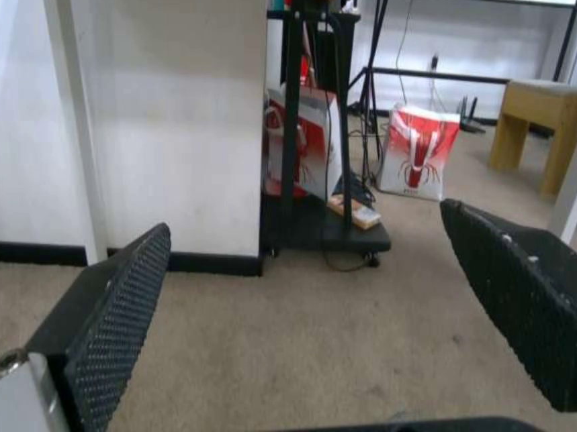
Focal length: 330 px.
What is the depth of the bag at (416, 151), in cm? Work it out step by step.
Actual size ~ 28.6 cm
Endpoints: (382, 146), (447, 157)
Apparent size = sqrt((447 - 382)**2 + (157 - 146)**2) = 66 px
Depth = focal length * actual size / apparent size = 330 * 28.6 / 66 = 143.0 cm
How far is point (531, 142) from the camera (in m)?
2.666
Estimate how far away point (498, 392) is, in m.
0.716
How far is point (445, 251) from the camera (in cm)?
117.6
